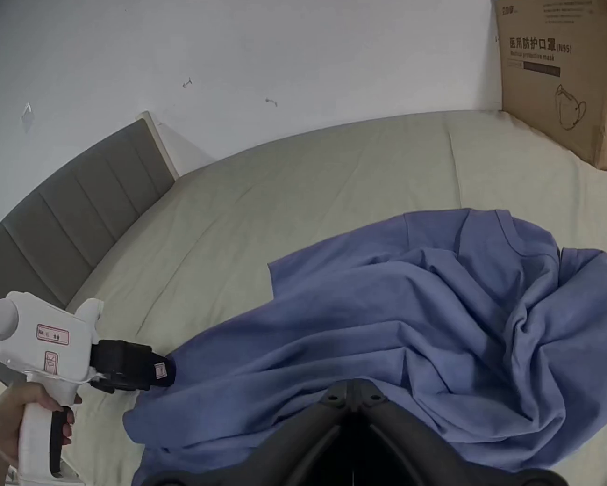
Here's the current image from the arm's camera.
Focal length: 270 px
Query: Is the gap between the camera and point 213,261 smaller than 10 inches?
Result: no
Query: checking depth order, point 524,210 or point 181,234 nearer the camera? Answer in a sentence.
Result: Point 524,210 is the nearer one.
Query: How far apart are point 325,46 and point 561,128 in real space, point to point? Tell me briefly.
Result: 32.8 inches
